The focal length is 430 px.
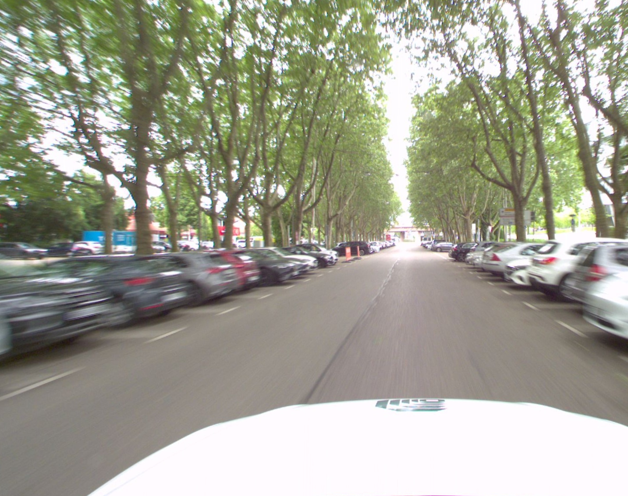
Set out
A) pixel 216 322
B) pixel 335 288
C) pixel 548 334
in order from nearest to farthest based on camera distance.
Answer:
1. pixel 548 334
2. pixel 216 322
3. pixel 335 288

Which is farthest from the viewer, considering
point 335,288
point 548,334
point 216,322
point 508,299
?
point 335,288

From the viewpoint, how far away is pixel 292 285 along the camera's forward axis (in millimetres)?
15824

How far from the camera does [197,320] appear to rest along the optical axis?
368 inches

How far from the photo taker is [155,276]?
9.35 meters

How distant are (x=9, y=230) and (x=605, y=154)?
5460 cm

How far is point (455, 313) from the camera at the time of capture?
27.2ft

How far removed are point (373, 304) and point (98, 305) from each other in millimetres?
5196

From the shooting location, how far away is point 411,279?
1622 centimetres

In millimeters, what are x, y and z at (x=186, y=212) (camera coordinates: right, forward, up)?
(-19281, 73545, 5663)

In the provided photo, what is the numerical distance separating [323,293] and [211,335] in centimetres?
548

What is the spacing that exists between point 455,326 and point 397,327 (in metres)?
0.97

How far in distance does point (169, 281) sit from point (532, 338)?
7.22 meters

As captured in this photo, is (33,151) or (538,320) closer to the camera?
(538,320)

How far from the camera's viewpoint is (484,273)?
18.2m

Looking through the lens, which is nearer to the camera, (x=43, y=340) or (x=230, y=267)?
(x=43, y=340)

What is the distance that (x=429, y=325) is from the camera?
7.05 metres

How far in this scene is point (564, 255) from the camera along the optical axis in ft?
30.9

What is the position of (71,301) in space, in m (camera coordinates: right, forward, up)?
(-3.37, 7.07, -0.75)

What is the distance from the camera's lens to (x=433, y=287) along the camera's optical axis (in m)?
12.8

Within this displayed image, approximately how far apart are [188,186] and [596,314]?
4357cm

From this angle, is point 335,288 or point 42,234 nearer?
point 335,288

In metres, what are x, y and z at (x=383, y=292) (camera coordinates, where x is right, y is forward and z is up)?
(2.07, 12.03, -1.28)
